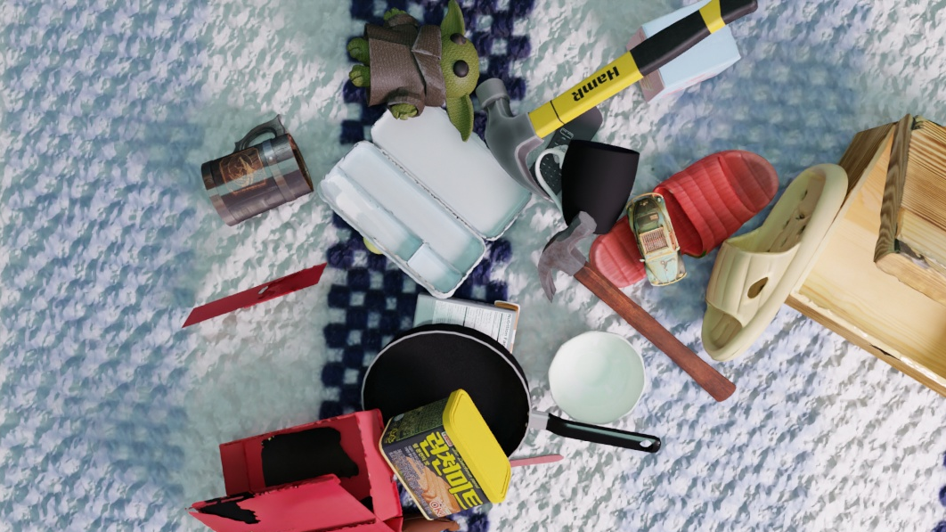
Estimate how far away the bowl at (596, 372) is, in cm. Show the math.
Edge pixels: (548, 377), (645, 377)
Actual span across the line of sight ≈ 11.9 cm
Span in pixels = 645 − 548 = 97 px
Focal length ≈ 820 px
Depth = focal length × actual span ÷ span in pixels = 820 × 11.9 ÷ 97 = 100.6 cm
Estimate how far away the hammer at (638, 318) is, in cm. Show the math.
Edge pixels: (570, 223), (721, 402)
Actual span across the line of sight ≈ 28.5 cm
Span in pixels = √((721 − 570)² + (402 − 223)²) = 234 px
Depth = focal length × actual span ÷ span in pixels = 820 × 28.5 ÷ 234 = 99.9 cm
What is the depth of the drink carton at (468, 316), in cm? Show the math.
Edge pixels: (415, 308), (517, 328)
Actual span across the line of sight ≈ 12.7 cm
Span in pixels = √((517 − 415)² + (328 − 308)²) = 104 px
Depth = focal length × actual span ÷ span in pixels = 820 × 12.7 ÷ 104 = 100.1 cm
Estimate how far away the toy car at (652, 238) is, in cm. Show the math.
Edge pixels: (642, 194), (670, 284)
Actual span across the line of sight ≈ 11.0 cm
Span in pixels = √((670 − 642)² + (284 − 194)²) = 94 px
Depth = focal length × actual span ÷ span in pixels = 820 × 11.0 ÷ 94 = 96.0 cm
